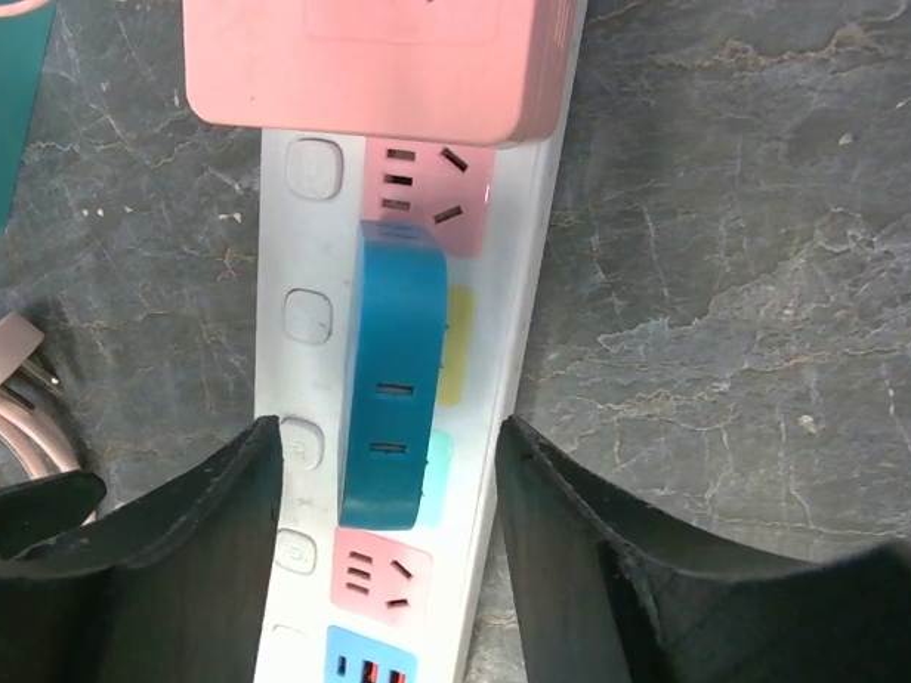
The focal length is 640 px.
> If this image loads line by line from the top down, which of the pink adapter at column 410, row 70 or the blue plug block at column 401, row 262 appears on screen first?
The pink adapter
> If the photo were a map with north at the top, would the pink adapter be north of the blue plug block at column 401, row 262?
Yes
